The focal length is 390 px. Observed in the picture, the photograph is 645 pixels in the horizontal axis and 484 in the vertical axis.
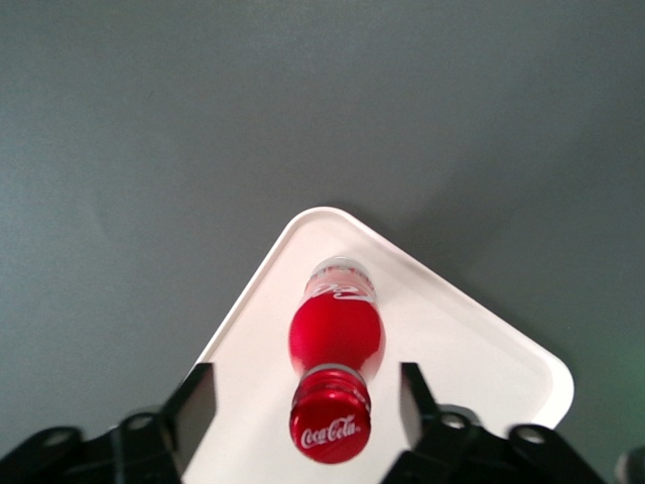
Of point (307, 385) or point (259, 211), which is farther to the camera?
point (259, 211)

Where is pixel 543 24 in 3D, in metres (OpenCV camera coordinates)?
(0.161, -0.162, 0.285)

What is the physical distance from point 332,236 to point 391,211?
51 mm

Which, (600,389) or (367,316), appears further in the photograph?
(600,389)

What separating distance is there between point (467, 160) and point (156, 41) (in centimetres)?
25.4

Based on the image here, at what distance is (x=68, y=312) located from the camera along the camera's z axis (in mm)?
323

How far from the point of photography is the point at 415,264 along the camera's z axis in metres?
0.30

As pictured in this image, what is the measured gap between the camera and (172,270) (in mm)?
315

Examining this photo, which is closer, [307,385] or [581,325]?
[307,385]

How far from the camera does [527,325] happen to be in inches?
12.34

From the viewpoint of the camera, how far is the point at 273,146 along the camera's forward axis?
301 mm

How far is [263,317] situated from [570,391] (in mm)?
257

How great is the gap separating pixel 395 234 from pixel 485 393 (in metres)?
0.15

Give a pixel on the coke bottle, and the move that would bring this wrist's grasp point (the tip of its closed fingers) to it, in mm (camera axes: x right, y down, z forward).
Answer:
[336, 328], offset (14, -13, 29)

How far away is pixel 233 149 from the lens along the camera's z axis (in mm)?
302

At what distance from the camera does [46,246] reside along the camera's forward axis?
315mm

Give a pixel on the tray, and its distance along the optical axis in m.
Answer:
(454, 343), 0.313 m

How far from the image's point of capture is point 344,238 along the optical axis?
30.6cm

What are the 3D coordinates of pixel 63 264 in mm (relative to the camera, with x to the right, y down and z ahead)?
(-217, 18, 317)
